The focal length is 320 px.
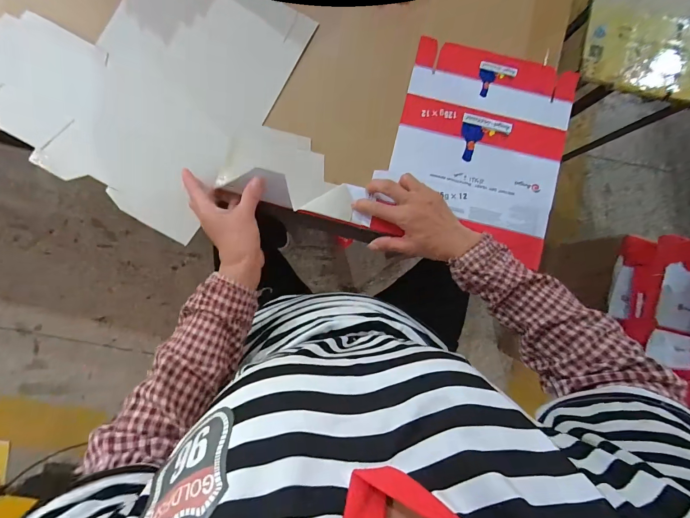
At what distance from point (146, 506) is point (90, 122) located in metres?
0.498

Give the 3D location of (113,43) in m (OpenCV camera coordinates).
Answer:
(-0.334, -0.310, 0.467)

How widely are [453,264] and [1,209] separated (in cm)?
158.2

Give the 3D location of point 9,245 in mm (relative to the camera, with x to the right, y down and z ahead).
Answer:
(-1213, -50, 1172)

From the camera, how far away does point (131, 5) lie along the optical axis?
1.555 ft

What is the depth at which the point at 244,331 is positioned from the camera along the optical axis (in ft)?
1.233

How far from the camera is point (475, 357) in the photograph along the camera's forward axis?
45.81 inches

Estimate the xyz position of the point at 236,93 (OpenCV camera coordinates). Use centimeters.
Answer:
(-15.5, -23.5, 46.1)

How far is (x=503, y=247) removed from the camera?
1.297 feet

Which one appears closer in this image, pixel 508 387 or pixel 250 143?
pixel 250 143

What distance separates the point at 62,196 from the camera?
1.155 meters

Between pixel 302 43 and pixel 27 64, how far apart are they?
39.3cm

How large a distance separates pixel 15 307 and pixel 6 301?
0.129 ft

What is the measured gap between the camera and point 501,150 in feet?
1.519

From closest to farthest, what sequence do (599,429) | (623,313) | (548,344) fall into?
1. (599,429)
2. (548,344)
3. (623,313)

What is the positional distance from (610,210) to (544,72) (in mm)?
989

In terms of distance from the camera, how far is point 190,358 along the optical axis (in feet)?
1.086

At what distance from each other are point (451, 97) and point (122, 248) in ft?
3.911

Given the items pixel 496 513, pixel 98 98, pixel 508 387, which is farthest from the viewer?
pixel 508 387

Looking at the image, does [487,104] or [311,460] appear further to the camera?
[487,104]

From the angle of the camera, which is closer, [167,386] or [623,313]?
[167,386]

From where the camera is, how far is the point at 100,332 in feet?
3.799

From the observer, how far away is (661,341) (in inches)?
24.21
